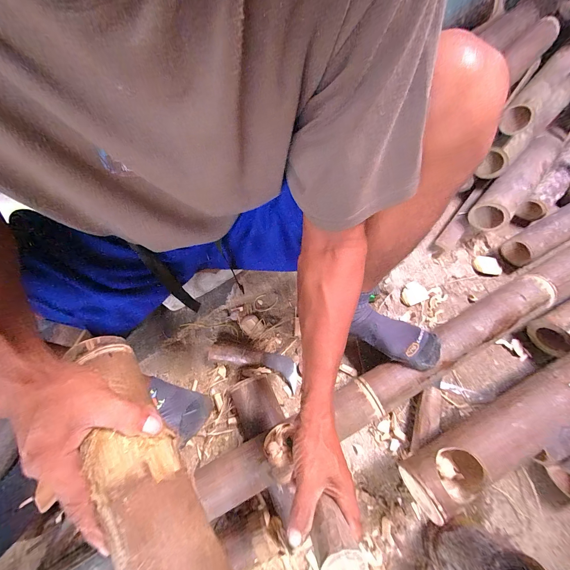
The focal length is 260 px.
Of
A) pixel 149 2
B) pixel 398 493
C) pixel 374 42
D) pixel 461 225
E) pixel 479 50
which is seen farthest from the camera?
pixel 461 225

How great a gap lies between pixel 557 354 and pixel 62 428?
0.77m

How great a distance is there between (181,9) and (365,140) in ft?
0.48

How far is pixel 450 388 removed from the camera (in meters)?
0.53

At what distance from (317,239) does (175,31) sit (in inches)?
8.84

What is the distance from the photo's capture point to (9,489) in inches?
17.53

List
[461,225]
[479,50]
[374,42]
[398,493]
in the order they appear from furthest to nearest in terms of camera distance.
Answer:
[461,225]
[398,493]
[479,50]
[374,42]

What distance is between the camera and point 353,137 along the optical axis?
8.50 inches

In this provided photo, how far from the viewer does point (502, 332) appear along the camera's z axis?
1.579 feet

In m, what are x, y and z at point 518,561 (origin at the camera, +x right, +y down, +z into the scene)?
(0.292, 0.347, 0.318)

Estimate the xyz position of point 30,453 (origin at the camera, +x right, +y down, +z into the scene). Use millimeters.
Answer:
(-200, 133, 196)

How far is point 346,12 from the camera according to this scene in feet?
0.49

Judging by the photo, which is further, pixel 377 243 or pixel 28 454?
pixel 377 243

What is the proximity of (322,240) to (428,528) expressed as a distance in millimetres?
504

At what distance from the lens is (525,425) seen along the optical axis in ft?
1.26

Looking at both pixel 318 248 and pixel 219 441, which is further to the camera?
pixel 219 441

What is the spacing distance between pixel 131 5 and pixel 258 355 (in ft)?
1.68

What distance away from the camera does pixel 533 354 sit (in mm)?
538

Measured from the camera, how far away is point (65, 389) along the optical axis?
0.710 ft

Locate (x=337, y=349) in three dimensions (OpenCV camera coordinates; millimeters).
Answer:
(65, 83, 326)

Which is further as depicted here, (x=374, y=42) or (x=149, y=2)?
(x=374, y=42)

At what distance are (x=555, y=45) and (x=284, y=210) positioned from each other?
3.153ft

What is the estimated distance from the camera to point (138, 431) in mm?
222
